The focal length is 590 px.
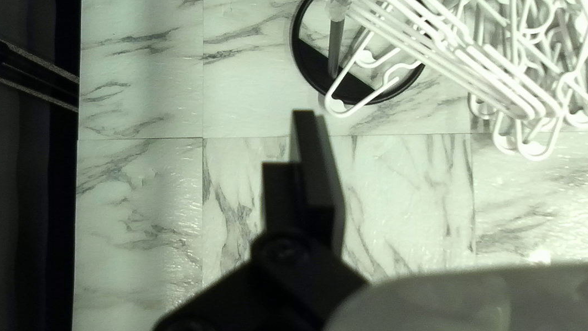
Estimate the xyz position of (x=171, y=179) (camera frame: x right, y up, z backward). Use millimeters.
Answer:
(-145, -16, -712)

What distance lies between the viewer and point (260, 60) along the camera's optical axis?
72.1cm

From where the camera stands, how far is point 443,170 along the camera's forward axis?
2.297 ft

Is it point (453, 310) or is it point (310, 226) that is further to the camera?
point (310, 226)

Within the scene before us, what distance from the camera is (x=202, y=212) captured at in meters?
0.708

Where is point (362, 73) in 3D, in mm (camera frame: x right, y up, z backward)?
(78, 107, -710)

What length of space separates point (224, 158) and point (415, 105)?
0.228m

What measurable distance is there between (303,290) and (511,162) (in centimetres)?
64.3

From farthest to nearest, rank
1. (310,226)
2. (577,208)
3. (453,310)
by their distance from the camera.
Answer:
(577,208) → (310,226) → (453,310)

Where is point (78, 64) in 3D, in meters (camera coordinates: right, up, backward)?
(-0.275, 0.129, -0.753)

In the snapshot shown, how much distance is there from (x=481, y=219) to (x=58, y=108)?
0.595m

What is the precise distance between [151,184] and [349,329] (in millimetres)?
656

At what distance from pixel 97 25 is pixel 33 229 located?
0.985 ft

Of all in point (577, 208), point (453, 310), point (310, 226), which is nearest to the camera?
point (453, 310)

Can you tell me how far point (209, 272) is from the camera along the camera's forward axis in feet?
2.302

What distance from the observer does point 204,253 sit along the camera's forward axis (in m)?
0.703

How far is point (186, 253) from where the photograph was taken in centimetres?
70.4

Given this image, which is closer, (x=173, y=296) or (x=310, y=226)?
(x=310, y=226)

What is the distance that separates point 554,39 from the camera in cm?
70.0

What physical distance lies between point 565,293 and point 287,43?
659mm

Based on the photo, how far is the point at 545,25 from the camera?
693 mm

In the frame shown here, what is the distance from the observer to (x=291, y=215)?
12.4cm
